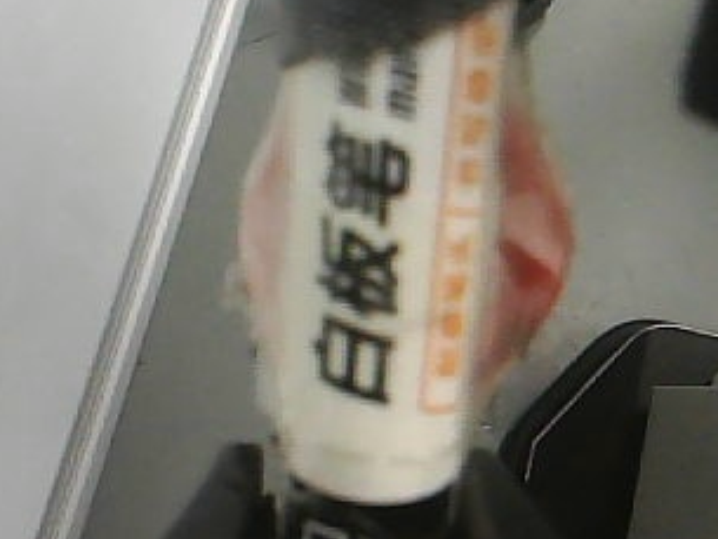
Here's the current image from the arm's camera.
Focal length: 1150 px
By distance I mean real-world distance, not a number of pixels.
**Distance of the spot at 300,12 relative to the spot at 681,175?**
Around 118.6 centimeters, point to point.

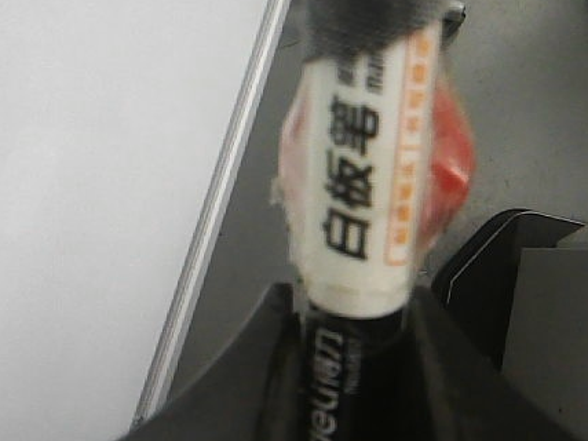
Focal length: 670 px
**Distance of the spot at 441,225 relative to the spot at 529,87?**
Around 118.1 centimeters, point to point.

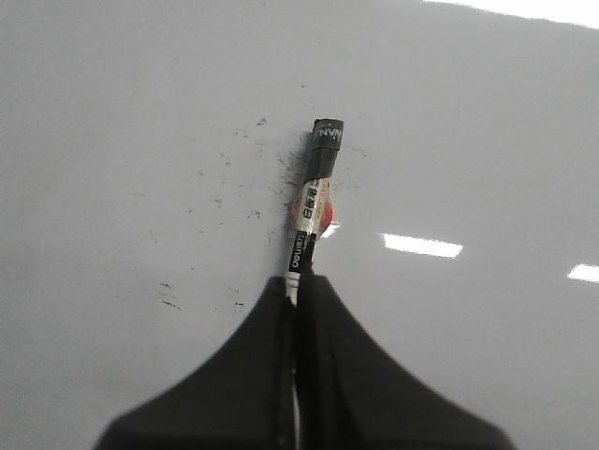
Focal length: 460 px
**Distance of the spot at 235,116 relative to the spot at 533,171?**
Around 22.9 centimeters, point to point.

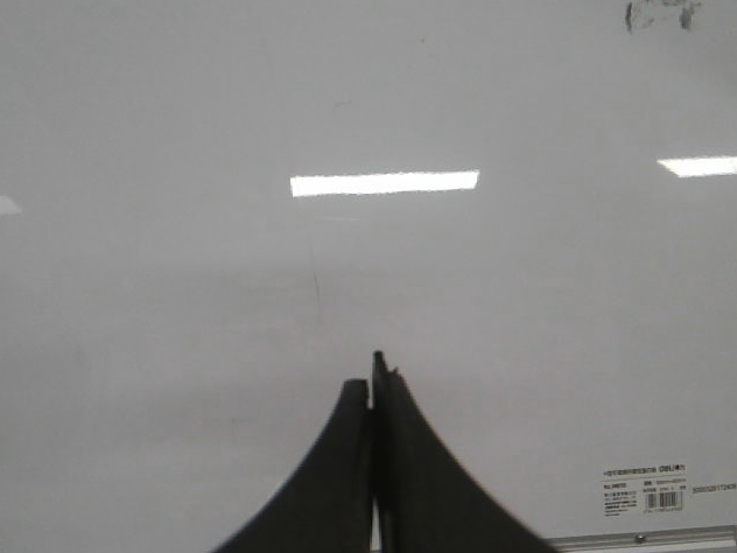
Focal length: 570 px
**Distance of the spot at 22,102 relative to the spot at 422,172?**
Around 21.4 centimeters, point to point.

